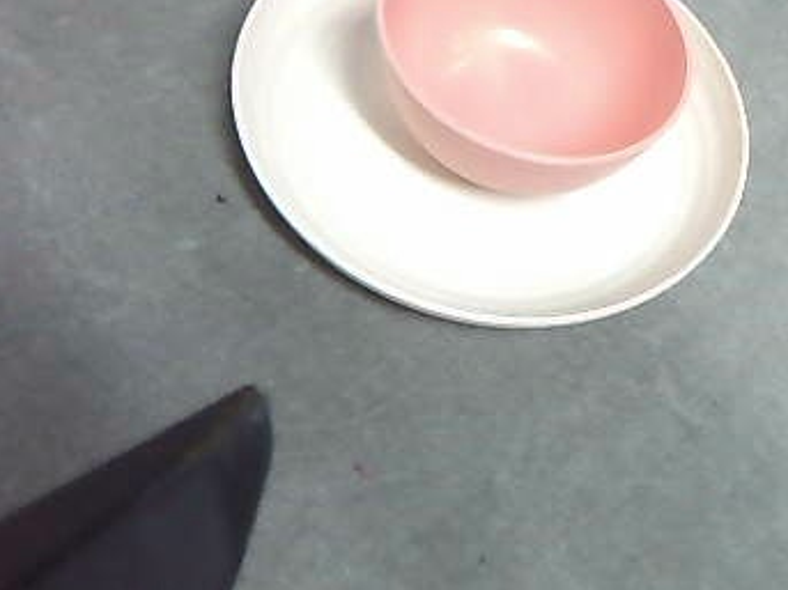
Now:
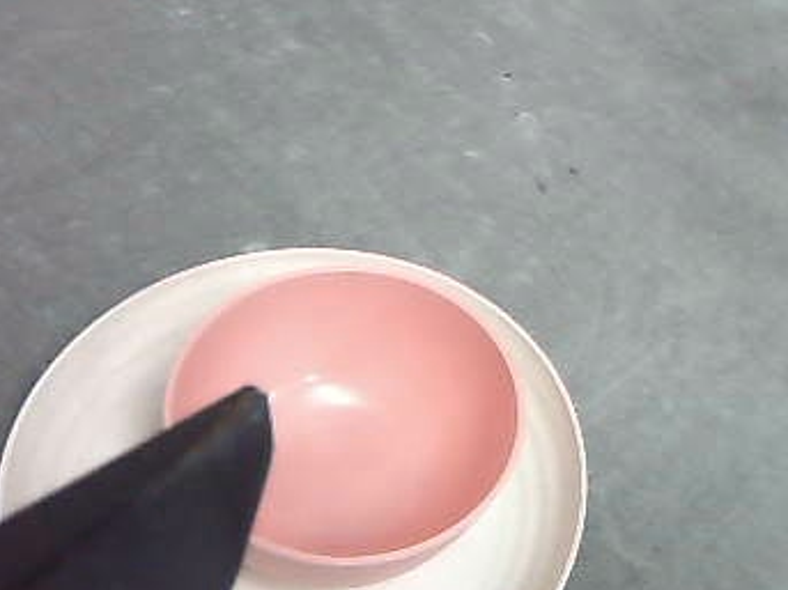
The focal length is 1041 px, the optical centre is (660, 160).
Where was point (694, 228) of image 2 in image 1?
[760, 48]
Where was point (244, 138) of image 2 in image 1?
out of view
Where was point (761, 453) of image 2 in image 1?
out of view
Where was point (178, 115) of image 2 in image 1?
out of view
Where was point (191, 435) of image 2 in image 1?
on the gripper
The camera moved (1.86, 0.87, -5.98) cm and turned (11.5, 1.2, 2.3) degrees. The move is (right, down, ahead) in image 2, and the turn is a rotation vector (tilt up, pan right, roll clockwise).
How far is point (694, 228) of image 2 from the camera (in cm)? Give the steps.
In image 1: (760, 48)
Lens distortion: small
With the camera's turn undone = (760, 48) rotated by (-11.5, -1.2, -2.3) degrees = (737, 254)
Shift in x = 737 - 694 = 43 px
Pixels from centre = 737 - 660 = 77 px
Depth = (focal length × move right - pixels from centre × move ahead) / shift = (1041 × 1.86 - 77 × (-5.98)) / 43 = (1936.26 - (-460.46)) / 43 = 2396.72 / 43 = 55.7 cm
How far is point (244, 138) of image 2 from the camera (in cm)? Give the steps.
In image 1: out of view, so can't triangulate
Depth ≈ 51.5 cm
